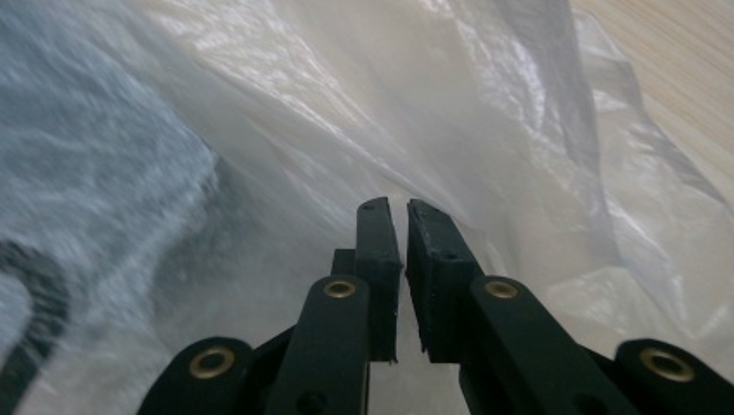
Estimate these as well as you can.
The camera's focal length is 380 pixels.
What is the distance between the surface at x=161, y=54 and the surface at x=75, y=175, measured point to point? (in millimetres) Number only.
52
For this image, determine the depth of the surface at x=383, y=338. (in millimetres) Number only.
80
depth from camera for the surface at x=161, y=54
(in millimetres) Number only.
136
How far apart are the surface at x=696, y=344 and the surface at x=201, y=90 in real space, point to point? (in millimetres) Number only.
186
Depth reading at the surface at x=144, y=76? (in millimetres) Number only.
135
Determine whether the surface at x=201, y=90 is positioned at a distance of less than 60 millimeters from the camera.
No
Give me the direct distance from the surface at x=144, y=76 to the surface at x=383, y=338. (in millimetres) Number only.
125
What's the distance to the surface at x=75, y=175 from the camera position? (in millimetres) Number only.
119
